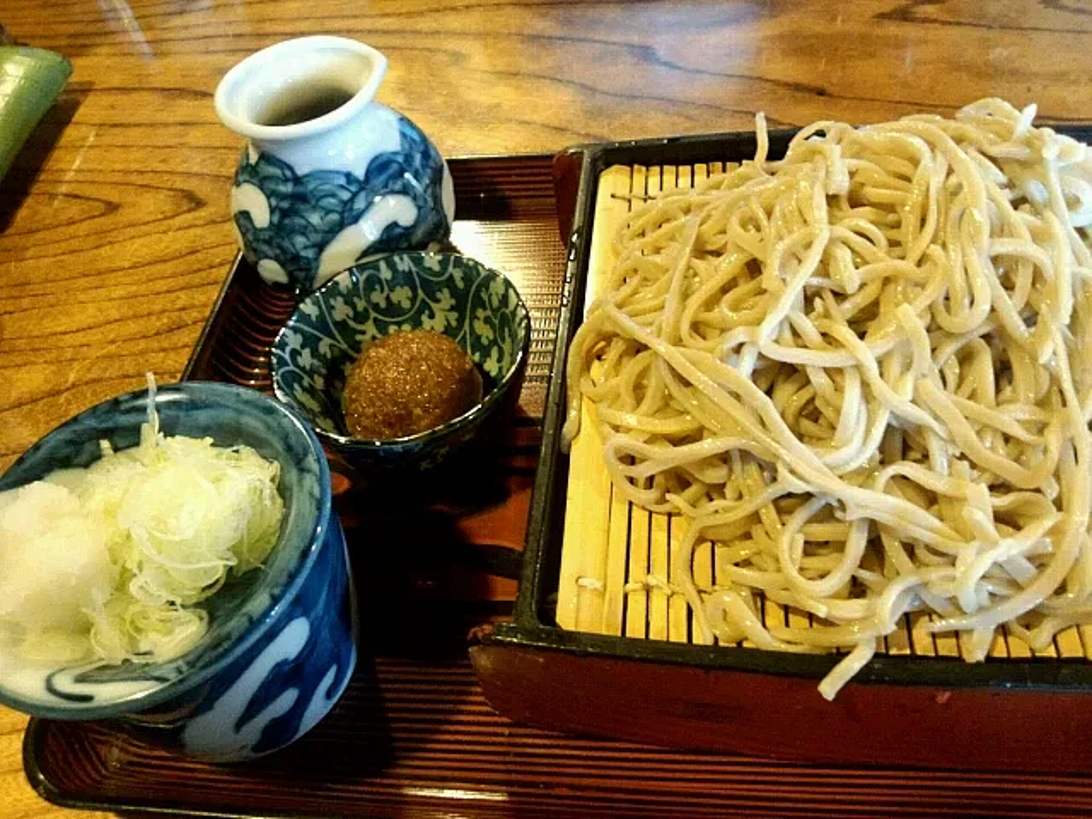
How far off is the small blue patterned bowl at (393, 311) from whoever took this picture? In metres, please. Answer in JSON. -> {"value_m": 0.443}
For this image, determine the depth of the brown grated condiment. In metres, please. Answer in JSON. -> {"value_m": 0.402}
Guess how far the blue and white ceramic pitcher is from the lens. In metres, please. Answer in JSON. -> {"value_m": 0.436}
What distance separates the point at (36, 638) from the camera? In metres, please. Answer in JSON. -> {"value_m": 0.323}
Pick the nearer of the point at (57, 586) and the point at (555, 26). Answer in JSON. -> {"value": "point at (57, 586)"}
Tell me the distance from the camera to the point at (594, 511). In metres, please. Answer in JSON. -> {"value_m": 0.372}
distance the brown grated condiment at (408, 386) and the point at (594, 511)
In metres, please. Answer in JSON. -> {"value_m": 0.071}
